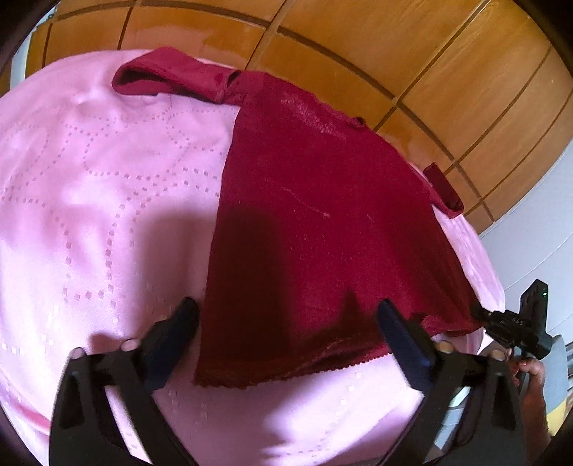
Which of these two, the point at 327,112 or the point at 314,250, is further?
the point at 327,112

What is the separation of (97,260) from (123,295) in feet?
0.100

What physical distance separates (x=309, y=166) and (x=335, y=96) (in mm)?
385

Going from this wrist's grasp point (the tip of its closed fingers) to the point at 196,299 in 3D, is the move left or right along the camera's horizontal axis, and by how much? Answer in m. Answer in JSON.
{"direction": "left", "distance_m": 0.052}

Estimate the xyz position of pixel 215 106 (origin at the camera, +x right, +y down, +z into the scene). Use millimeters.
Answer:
(-91, -179, 247)

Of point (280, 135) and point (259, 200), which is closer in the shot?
point (259, 200)

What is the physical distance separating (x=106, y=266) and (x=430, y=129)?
76.7cm

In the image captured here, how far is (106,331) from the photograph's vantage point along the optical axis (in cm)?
8.4

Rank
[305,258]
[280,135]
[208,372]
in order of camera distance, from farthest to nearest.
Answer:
[280,135]
[305,258]
[208,372]

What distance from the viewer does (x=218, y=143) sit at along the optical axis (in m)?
0.206

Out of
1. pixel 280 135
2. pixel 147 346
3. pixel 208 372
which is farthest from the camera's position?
pixel 280 135

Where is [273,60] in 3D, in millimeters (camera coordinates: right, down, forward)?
(-23, -425, 393)

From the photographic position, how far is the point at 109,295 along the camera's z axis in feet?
0.315

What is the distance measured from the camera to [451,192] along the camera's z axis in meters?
0.495

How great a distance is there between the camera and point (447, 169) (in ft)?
1.963

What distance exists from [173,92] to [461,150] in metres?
0.825

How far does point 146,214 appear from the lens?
0.135 meters

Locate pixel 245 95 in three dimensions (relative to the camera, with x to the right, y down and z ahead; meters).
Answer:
(-0.055, -0.213, 0.271)

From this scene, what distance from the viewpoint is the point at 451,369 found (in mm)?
49

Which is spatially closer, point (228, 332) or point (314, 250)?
point (228, 332)

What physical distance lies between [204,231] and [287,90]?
337 millimetres

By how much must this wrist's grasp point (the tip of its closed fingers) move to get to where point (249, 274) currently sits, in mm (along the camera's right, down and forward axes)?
(-21, -13, 4)

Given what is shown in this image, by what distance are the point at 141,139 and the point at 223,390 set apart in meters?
0.216

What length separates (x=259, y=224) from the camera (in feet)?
0.523

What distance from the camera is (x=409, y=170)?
1.402 feet

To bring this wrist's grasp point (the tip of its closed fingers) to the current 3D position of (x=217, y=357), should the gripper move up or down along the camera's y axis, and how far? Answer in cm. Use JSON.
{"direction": "down", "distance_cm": 2.7}

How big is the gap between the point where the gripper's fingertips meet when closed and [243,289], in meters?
0.024
